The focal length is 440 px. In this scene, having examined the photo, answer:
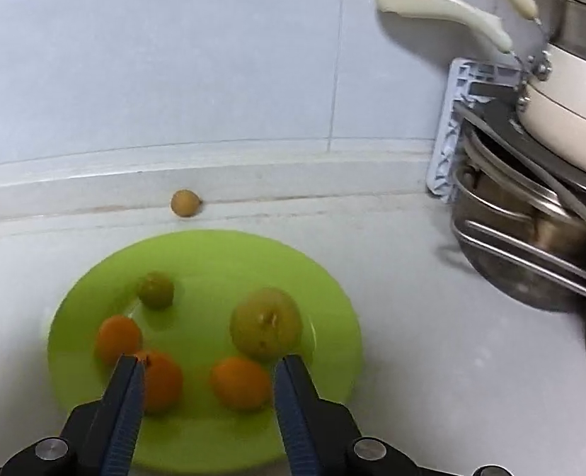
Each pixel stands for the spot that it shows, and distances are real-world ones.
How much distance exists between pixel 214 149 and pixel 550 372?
0.378 meters

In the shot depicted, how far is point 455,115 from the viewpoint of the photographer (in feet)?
1.383

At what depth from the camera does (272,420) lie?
0.248 meters

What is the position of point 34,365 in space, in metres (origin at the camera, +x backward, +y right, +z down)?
(-0.265, -0.184, 0.093)

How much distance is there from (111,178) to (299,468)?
38.4 cm

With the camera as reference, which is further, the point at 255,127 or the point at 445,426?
the point at 255,127

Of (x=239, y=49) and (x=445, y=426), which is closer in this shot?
(x=445, y=426)

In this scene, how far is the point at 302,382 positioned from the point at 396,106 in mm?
400

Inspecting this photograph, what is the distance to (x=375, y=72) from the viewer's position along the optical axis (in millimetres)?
418

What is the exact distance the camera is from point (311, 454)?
0.081 metres

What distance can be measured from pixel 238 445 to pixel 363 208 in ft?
0.974

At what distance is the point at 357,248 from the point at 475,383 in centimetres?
16.9

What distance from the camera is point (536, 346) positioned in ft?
1.073

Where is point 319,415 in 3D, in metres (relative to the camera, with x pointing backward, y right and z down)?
(-0.093, 0.007, 0.040)

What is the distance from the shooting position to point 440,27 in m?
0.400

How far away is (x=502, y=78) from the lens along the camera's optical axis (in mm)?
407

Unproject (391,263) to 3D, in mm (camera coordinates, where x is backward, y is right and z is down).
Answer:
(-398, 92, 23)

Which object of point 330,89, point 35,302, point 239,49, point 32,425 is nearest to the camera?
point 32,425

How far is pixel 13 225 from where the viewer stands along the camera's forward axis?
390 mm

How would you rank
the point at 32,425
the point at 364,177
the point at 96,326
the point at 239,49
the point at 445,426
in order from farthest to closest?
the point at 364,177 → the point at 239,49 → the point at 96,326 → the point at 445,426 → the point at 32,425

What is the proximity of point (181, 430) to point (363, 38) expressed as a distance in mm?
372

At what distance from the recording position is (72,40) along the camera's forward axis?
32.6 cm
